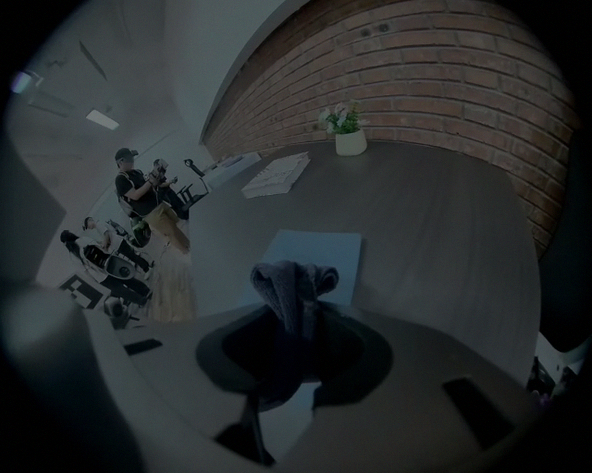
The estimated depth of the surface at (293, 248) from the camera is 22.5 centimetres.
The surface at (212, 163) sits 318.7 centimetres from the camera.
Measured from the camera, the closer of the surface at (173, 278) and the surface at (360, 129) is the surface at (360, 129).
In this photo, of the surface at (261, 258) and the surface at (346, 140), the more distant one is the surface at (346, 140).
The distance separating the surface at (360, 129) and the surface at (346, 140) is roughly 6.9 centimetres.
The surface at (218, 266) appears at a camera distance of 27.0 centimetres.
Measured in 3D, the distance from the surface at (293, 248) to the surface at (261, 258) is 6.5 centimetres.
